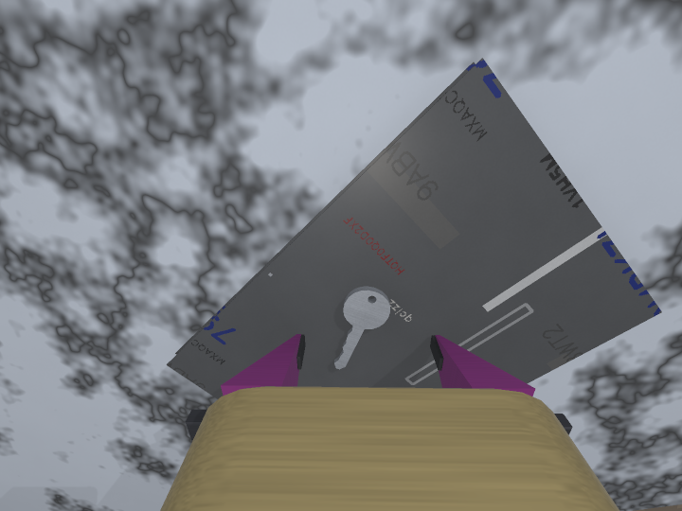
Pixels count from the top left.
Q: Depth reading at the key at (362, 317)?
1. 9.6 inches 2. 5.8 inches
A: 2
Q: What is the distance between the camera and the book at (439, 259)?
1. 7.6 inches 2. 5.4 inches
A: 2
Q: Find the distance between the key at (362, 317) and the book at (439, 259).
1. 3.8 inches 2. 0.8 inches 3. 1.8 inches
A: 3
